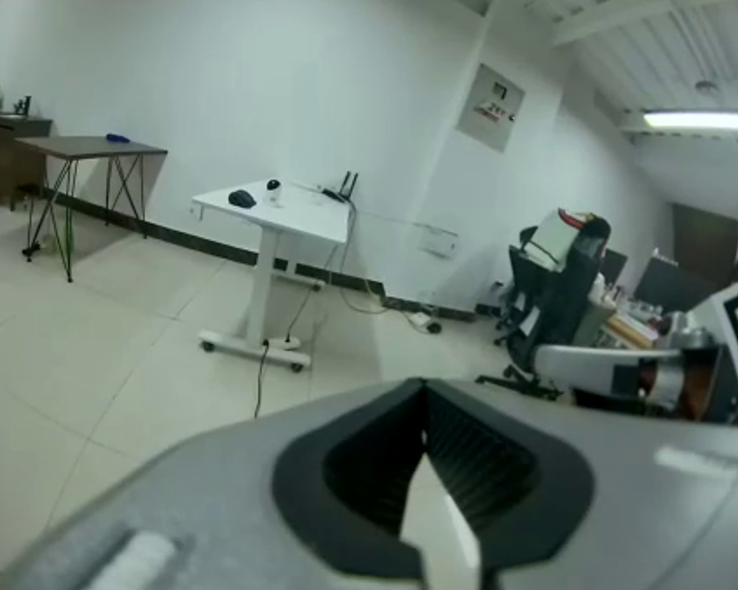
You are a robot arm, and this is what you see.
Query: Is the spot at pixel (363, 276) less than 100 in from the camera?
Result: Yes
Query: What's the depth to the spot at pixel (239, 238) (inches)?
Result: 77.6
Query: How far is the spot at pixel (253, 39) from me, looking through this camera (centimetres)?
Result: 127.5
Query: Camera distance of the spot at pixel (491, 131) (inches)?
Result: 61.3
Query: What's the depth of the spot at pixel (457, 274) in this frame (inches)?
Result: 82.7
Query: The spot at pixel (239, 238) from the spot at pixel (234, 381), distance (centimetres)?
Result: 124.0
